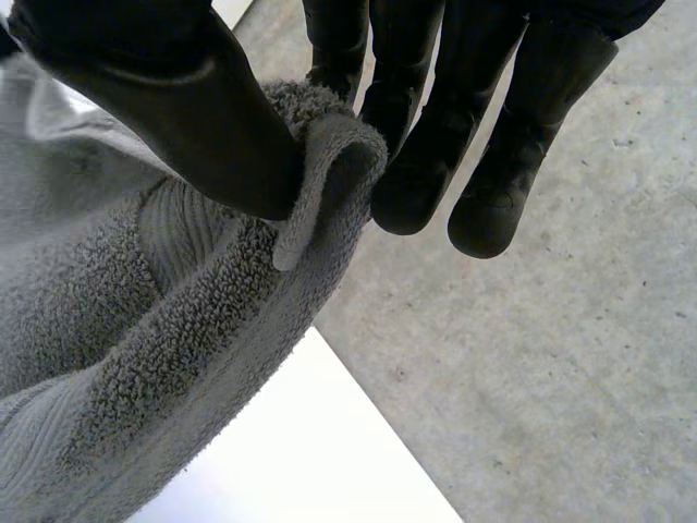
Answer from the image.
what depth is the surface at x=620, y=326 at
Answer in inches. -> roughly 23.8in
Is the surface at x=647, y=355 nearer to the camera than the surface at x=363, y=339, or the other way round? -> the surface at x=647, y=355
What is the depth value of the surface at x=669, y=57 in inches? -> roughly 23.4in
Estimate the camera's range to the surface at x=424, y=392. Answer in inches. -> roughly 28.5in
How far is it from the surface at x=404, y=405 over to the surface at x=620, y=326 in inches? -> roughly 14.0in
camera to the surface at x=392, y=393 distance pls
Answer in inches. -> roughly 29.5in
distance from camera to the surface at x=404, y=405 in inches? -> roughly 29.0in
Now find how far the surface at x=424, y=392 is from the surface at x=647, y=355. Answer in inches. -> roughly 12.9in
